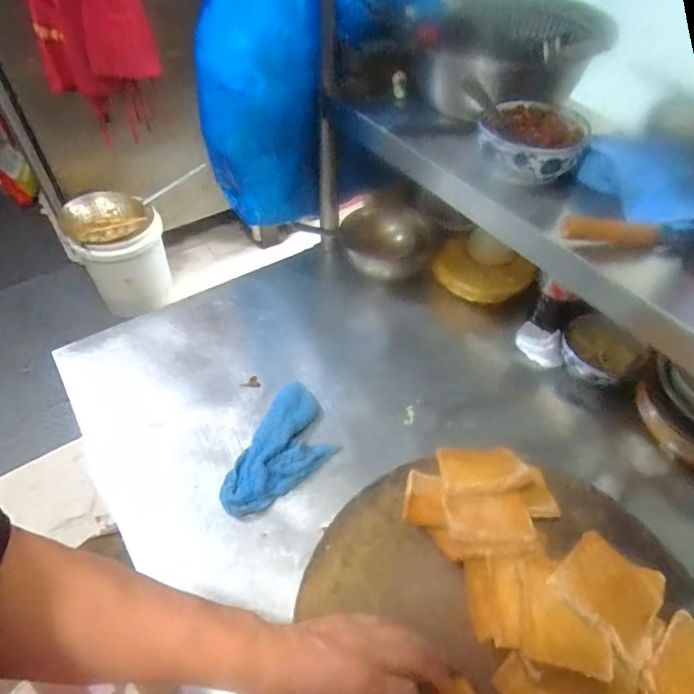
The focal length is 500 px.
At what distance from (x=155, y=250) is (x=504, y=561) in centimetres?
152.2

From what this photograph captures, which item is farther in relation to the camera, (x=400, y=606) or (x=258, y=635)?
(x=400, y=606)

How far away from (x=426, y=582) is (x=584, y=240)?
383 mm

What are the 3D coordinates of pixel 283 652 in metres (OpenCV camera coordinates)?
(-0.050, 0.239, 0.391)

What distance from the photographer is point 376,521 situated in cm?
55.7

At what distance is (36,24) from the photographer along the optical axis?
1.43 m

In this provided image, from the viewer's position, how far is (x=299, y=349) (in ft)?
2.65

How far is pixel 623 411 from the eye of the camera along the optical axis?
752 mm

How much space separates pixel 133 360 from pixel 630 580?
71.0 centimetres

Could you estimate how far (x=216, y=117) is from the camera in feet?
2.48

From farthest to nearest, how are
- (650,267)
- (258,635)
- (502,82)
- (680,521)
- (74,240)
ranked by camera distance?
(74,240) → (680,521) → (502,82) → (650,267) → (258,635)

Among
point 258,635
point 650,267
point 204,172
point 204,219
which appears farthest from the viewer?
point 204,219

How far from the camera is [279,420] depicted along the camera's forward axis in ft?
2.36

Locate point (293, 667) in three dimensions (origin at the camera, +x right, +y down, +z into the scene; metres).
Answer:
(-0.042, 0.247, 0.385)

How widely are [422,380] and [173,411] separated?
38.0 cm

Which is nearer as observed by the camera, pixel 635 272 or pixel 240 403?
pixel 635 272

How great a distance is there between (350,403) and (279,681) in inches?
15.99

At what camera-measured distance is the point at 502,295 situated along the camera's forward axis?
85.5 centimetres

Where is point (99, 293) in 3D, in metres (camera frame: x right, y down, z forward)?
(-0.890, -0.193, 1.793)

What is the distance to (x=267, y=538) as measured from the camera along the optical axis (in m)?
0.62

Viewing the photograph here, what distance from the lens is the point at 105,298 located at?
5.864 ft

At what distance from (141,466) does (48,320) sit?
136.1 centimetres

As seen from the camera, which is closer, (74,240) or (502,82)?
(502,82)
